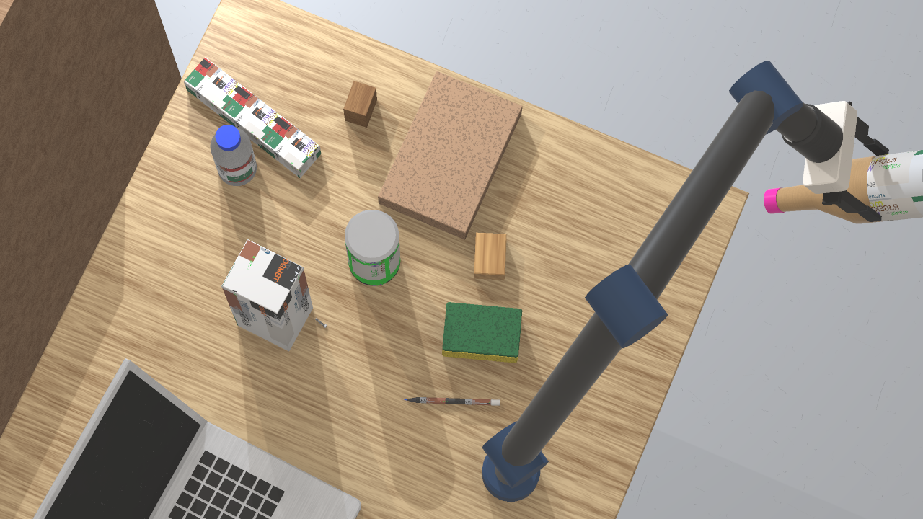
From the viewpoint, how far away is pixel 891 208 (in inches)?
85.81

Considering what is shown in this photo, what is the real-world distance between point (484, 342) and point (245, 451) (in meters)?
0.323

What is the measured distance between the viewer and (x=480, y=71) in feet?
11.084

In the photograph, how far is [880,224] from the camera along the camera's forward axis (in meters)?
3.315

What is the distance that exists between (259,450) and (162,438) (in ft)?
0.417

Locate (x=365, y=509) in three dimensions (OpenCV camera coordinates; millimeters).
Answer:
(-118, 306, 2356)

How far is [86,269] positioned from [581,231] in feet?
2.063

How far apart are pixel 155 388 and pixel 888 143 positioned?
1595 millimetres

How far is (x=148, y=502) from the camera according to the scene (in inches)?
91.25

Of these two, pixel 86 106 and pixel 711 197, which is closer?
pixel 711 197

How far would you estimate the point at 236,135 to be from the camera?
2354 mm

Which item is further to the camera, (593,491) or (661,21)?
(661,21)

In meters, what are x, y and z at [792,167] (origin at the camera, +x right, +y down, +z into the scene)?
(0.574, -0.160, 3.340)

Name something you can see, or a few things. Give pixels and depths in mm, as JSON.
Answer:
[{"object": "pen", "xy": [455, 401], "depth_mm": 2386}, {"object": "block", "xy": [489, 256], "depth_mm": 2418}]

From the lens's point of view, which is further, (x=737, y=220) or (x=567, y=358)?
(x=737, y=220)

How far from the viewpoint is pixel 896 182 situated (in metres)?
2.164

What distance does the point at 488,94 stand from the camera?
97.20 inches

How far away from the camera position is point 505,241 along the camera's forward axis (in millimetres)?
2423
